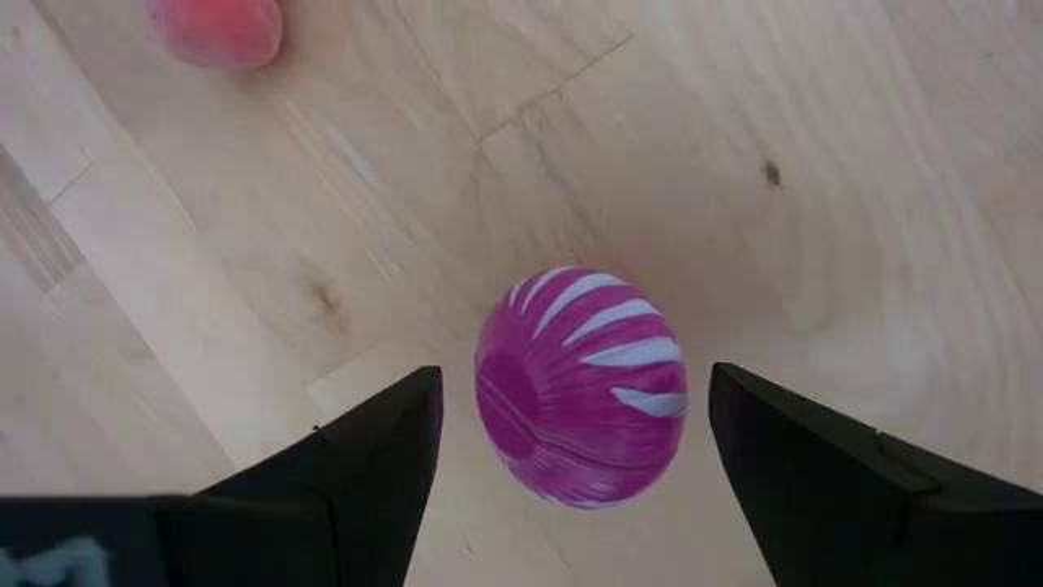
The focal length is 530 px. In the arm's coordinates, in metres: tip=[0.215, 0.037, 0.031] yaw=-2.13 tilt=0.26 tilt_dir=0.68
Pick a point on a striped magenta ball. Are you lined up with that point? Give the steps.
Striped magenta ball: pixel (580, 385)
Going straight down, the gripper lands at: (572, 386)
Error right in the picture ~ 0.002 m
Error up in the picture ~ 0.004 m
Picture right, in the arm's axes = (cos(yaw), sin(yaw)) = (cos(-2.13), sin(-2.13)) = (-0.531, -0.848)
Picture up, in the arm's axes = (-sin(yaw), cos(yaw)) = (0.848, -0.531)
Move = error right * picture right + error up * picture up = 0.002 * (-0.531, -0.848) + 0.004 * (0.848, -0.531) = (0.002, -0.004) m
Target = tip + move = (0.215, 0.037) + (0.002, -0.004) = (0.217, 0.033) m
Length of the move = sqrt(0.002**2 + (-0.004)**2) = 0.004 m
Lined up (within 0.02 m)? 0.004 < 0.02, so yes
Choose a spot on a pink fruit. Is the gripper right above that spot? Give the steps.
Pink fruit: pixel (222, 33)
Going straight down, the gripper lands at: (572, 386)
Error right in the picture ~ -0.090 m
Error up in the picture ~ 0.074 m
Picture right, in the arm's axes = (cos(yaw), sin(yaw)) = (cos(-2.13), sin(-2.13)) = (-0.531, -0.848)
Picture up, in the arm's axes = (-sin(yaw), cos(yaw)) = (0.848, -0.531)
Move = error right * picture right + error up * picture up = -0.090 * (-0.531, -0.848) + 0.074 * (0.848, -0.531) = (0.111, 0.037) m
Target = tip + move = (0.215, 0.037) + (0.111, 0.037) = (0.326, 0.074) m
Length of the move = sqrt(0.111**2 + 0.037**2) = 0.117 m
Lined up (within 0.02 m)? 0.117 >= 0.02, so no
